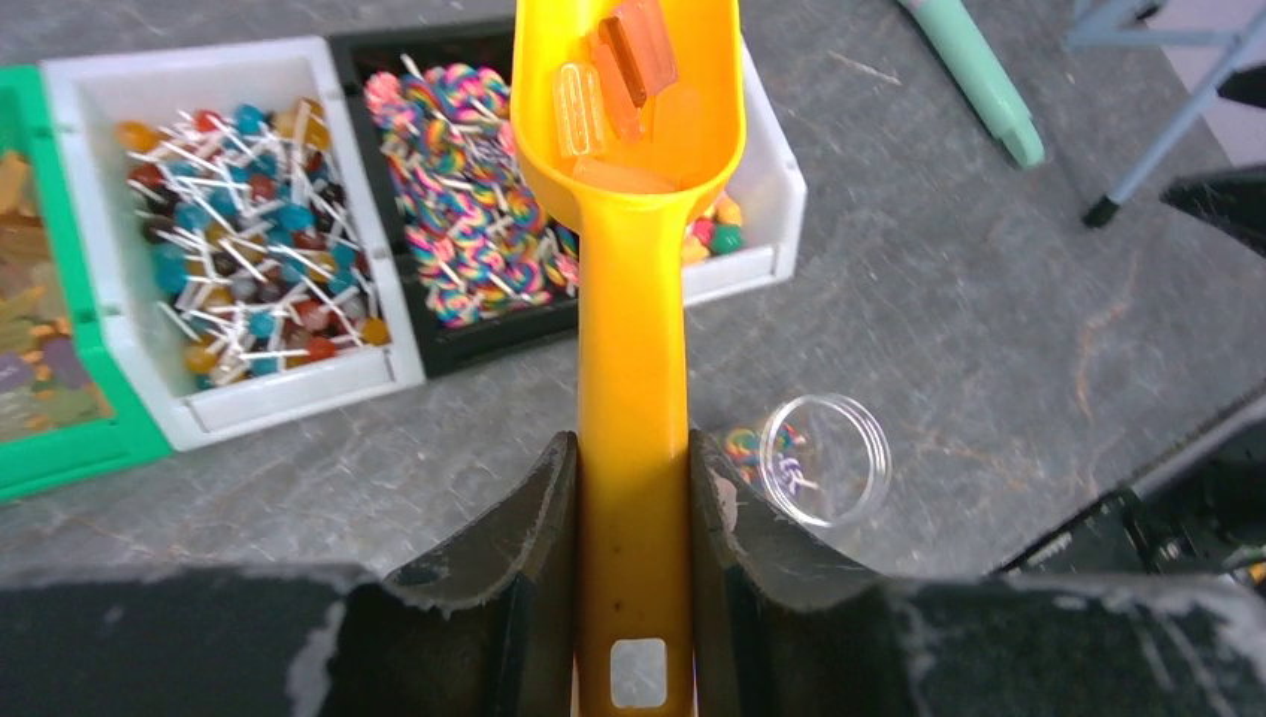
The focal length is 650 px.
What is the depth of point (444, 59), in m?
0.366
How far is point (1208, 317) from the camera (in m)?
0.576
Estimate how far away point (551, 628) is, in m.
0.084
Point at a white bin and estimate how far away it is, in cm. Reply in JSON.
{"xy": [112, 88], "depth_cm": 30.4}
